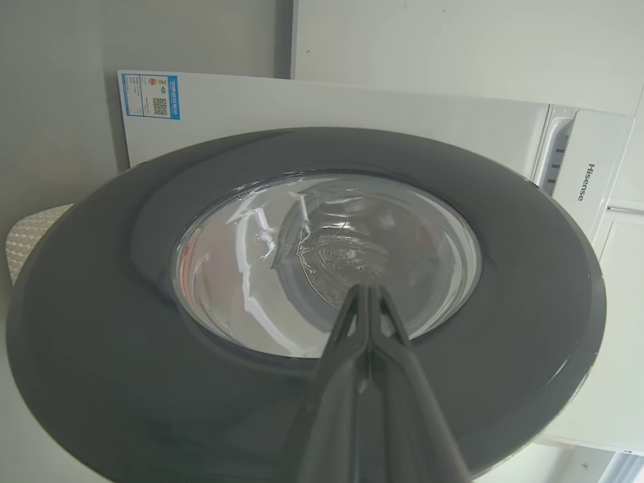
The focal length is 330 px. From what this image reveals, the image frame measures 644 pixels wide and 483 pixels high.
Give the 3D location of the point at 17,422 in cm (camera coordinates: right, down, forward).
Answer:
(-47.6, 28.3, 52.7)

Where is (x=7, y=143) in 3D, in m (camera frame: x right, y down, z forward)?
(-0.401, -0.126, 0.454)

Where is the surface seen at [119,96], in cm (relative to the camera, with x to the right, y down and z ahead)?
(-32.2, -23.3, 56.6)

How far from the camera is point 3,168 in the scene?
45.3 centimetres

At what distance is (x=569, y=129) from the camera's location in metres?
0.342

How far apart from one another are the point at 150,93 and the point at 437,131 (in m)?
0.445

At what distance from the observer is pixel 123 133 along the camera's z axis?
0.601 metres

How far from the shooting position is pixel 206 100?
1.739 feet

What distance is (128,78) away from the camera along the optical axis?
1.796ft

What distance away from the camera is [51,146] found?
1.681 ft

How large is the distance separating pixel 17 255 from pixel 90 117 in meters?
0.258

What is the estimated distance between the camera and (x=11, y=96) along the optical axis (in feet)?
1.475

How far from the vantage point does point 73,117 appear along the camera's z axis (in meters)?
0.536

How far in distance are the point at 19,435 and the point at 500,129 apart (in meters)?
0.841

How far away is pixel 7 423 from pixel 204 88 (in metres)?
0.592

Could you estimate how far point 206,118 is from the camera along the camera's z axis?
0.538 metres

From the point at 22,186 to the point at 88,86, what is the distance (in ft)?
0.617

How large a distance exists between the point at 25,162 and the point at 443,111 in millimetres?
563
